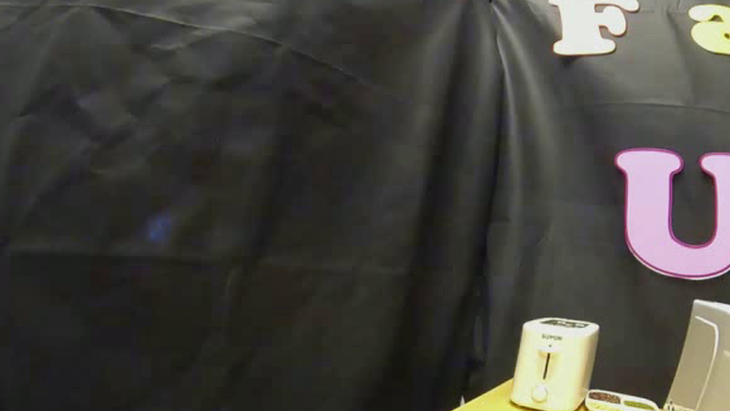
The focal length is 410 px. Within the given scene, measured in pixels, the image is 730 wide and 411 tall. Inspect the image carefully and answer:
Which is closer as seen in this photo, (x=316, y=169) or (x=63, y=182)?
(x=63, y=182)

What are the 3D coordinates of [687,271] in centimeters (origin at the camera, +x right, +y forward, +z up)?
(63.0, 59.2, -9.3)

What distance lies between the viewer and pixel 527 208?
2.924 feet

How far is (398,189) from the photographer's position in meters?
0.708

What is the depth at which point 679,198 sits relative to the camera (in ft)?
2.094

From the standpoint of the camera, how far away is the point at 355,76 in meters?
0.679

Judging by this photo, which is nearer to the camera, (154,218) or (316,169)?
(154,218)

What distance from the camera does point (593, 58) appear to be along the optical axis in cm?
85.9

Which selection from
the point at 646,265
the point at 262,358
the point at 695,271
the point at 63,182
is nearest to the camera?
the point at 63,182

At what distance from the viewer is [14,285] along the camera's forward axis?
0.311 meters

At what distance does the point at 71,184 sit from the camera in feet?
1.223

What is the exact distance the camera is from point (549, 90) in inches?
36.62

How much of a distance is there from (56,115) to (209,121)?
0.204 metres

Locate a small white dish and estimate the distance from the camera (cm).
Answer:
[623,405], 52.1 cm

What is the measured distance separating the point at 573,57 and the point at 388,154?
652 millimetres

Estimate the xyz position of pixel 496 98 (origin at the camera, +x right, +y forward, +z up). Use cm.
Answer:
(33.8, 99.3, 33.3)

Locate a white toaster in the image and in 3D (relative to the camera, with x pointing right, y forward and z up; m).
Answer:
[553,366], at (0.315, 0.555, -0.279)

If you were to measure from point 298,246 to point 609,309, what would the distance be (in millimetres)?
646

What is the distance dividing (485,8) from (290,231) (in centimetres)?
106.6
